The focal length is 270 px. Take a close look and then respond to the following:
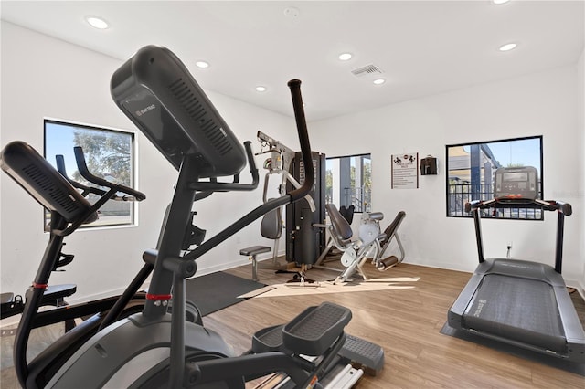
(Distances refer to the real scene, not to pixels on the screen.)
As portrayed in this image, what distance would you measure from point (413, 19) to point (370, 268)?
11.3 ft

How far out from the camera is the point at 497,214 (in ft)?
13.4

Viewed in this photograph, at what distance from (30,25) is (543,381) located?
5074mm

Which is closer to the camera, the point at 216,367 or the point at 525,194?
the point at 216,367

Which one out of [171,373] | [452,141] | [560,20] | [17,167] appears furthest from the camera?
[452,141]

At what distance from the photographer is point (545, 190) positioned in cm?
366

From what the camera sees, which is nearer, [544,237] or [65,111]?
[65,111]

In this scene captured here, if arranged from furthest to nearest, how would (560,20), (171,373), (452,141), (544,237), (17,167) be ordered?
(452,141)
(544,237)
(560,20)
(17,167)
(171,373)

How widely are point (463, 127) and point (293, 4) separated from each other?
3.31 m

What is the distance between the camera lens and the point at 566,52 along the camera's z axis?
127 inches

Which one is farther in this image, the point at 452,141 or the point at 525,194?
the point at 452,141

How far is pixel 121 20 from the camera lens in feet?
8.50

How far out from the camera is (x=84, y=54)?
3.06 meters

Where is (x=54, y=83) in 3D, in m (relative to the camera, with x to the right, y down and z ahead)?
(-2.49, -1.16, 2.86)

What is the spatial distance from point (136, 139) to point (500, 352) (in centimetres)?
432

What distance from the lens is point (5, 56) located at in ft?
8.43

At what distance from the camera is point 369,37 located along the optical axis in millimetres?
2902

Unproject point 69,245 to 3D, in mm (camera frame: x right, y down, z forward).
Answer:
(-2371, 540, 2916)

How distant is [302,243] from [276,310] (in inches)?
68.2

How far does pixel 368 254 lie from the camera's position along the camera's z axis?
412cm

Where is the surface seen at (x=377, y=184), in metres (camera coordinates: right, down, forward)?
(1.60, -0.18, 5.18)

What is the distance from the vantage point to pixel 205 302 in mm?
3016

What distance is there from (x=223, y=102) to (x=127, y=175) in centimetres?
188
